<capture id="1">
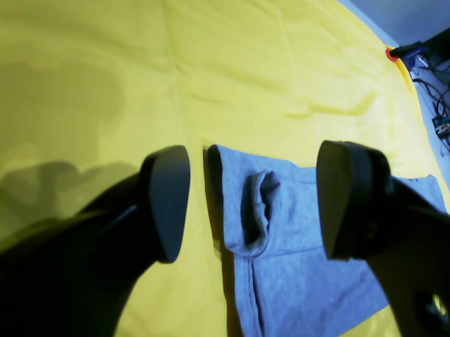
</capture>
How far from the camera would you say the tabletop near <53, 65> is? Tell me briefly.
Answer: I'd say 215 mm.
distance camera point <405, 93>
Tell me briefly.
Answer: Roughly 761 mm from the viewpoint.
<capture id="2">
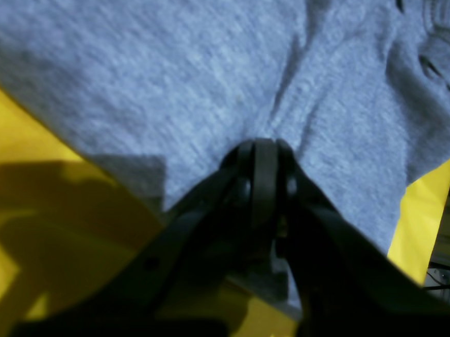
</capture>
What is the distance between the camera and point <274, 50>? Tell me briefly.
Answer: Maybe 111 mm.
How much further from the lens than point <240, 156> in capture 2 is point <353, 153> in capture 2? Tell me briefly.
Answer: Just about 30 mm.
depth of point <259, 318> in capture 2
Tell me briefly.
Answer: About 119 mm from the camera.
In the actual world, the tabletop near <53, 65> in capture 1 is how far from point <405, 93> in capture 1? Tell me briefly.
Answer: 858 mm
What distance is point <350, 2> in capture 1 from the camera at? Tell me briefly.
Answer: Roughly 685 mm.
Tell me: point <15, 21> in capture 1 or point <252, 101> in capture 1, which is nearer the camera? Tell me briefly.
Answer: Point <15, 21> in capture 1 is in front.
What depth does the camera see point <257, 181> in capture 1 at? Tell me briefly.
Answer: It's roughly 245 mm from the lens.
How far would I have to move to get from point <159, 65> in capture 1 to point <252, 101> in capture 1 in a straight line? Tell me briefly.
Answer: It's about 114 mm.
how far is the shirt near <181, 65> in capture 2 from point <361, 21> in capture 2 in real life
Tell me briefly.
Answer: approx 98 mm
